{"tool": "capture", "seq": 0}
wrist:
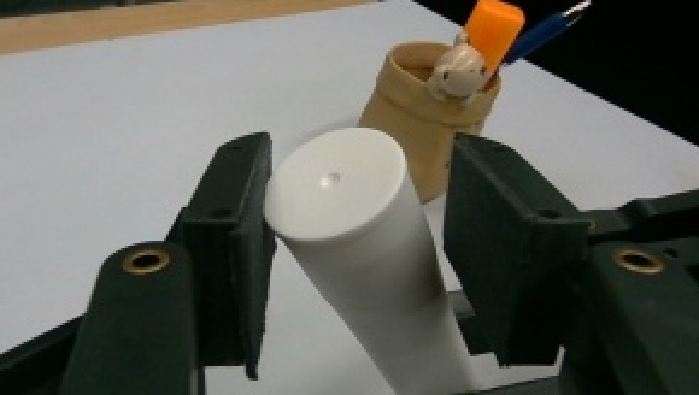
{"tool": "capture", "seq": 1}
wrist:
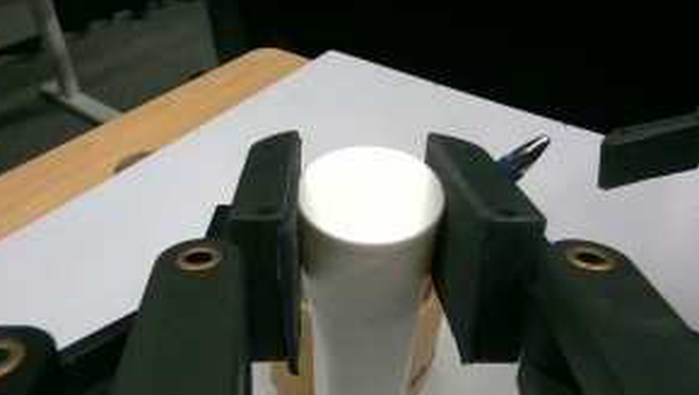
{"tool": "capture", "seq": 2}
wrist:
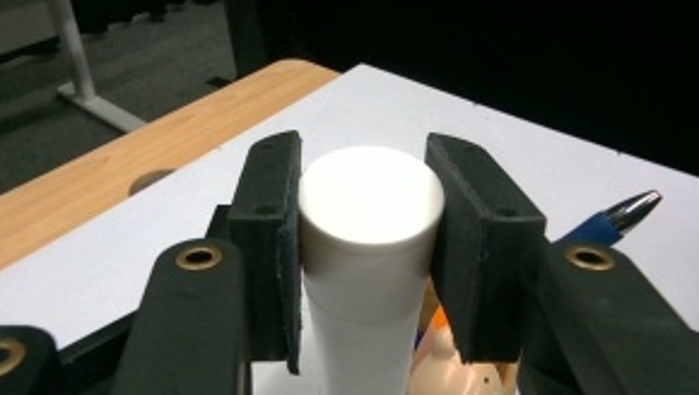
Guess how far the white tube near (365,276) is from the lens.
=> 8.2 centimeters
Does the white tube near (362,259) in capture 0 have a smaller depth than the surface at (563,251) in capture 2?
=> No
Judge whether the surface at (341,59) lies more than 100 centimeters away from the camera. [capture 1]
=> No
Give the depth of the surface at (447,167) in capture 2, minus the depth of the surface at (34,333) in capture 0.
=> -12.2 centimeters
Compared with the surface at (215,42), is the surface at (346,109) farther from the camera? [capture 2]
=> No
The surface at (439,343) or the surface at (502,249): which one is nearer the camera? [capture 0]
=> The surface at (502,249)
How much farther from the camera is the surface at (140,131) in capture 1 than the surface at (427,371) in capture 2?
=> 31.9 centimeters
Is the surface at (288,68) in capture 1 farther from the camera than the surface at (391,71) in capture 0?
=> Yes
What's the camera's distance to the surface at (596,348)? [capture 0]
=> 7.4 centimeters
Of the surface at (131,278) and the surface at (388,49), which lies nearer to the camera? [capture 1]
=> The surface at (131,278)
